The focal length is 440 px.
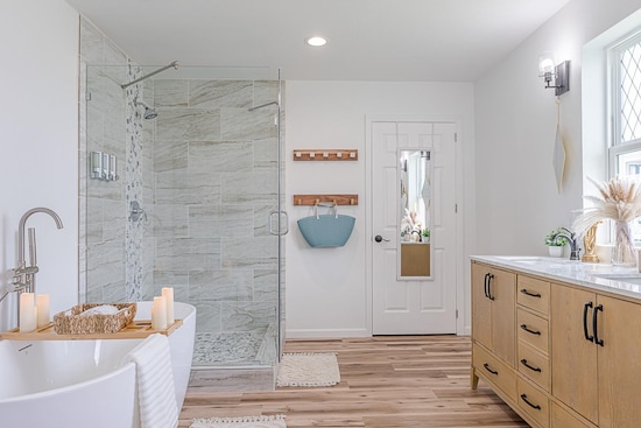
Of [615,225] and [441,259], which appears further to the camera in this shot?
[441,259]

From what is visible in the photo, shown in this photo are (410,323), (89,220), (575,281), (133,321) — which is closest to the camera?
(575,281)

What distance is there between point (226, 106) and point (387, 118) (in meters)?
1.58

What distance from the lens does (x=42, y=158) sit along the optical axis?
7.99 feet

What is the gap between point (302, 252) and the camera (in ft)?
13.8

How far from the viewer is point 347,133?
13.9ft

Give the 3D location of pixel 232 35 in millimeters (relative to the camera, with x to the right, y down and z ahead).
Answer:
(-633, -1281, 3164)

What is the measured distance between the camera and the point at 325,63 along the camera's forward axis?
3754 millimetres

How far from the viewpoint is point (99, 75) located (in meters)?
3.08

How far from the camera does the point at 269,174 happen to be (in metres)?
3.55

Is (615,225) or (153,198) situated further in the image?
(153,198)

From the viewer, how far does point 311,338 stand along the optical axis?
4.20m

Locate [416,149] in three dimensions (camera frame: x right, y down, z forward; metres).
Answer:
(0.94, -0.63, 4.30)

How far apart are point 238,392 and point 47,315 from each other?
1.32 m

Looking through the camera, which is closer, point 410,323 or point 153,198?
point 153,198

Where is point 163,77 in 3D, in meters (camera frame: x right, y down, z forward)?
(-1.24, -1.08, 3.48)

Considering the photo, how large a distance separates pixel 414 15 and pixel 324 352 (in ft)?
8.85

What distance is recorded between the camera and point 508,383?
8.05 ft

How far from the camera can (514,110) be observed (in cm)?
345

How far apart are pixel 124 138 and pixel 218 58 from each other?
0.99m

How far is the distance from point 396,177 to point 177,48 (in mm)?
2245

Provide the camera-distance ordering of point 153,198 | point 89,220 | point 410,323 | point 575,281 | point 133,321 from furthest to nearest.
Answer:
point 410,323, point 153,198, point 89,220, point 133,321, point 575,281

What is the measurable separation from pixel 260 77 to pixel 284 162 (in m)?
0.93
